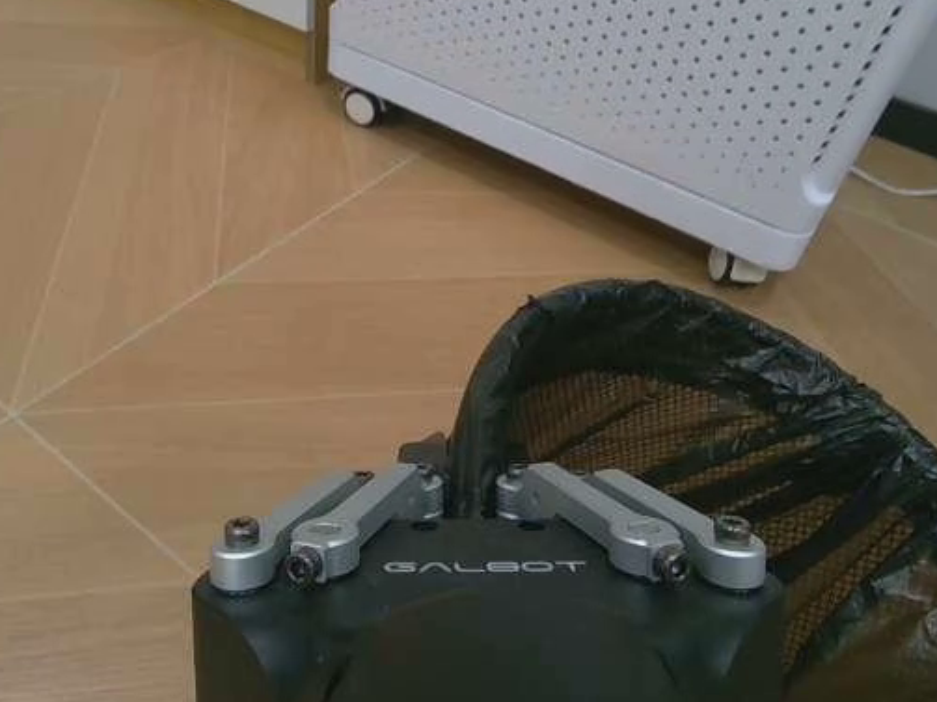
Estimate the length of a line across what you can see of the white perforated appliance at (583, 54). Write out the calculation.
Actual size ~ 57.7 cm
Edge pixels: (330, 54), (909, 54)
Size in pixels = 909 - 330 = 579 px
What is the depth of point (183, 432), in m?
0.55
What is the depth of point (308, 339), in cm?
63.2
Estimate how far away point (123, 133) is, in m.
0.84
